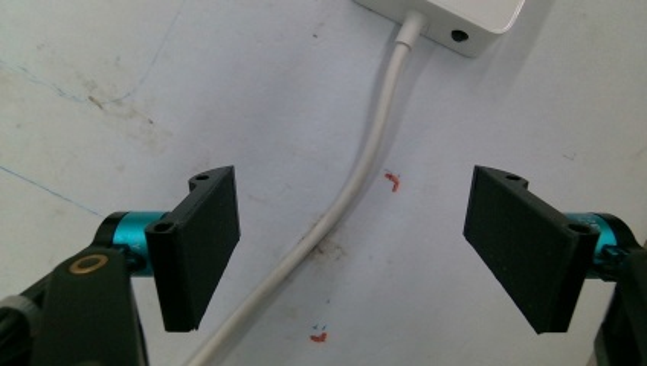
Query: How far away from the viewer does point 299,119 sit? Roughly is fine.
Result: 7 in.
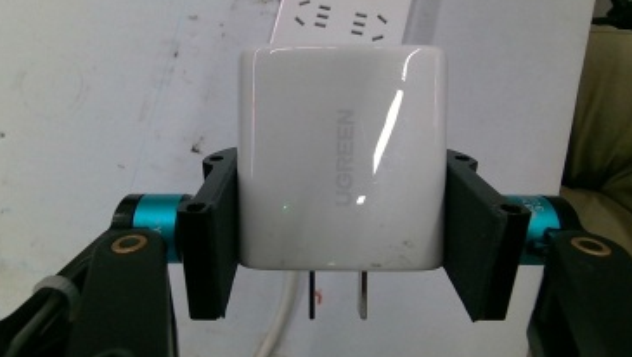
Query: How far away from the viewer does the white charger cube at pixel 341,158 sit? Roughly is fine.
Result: 3 in.
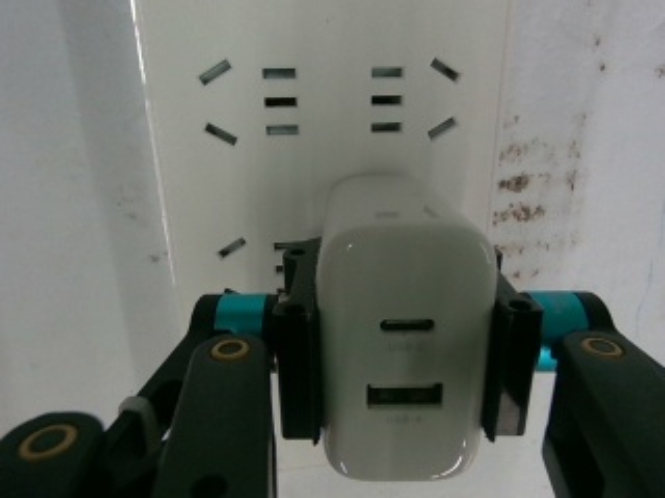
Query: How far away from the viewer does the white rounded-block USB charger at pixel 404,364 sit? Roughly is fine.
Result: 3 in.
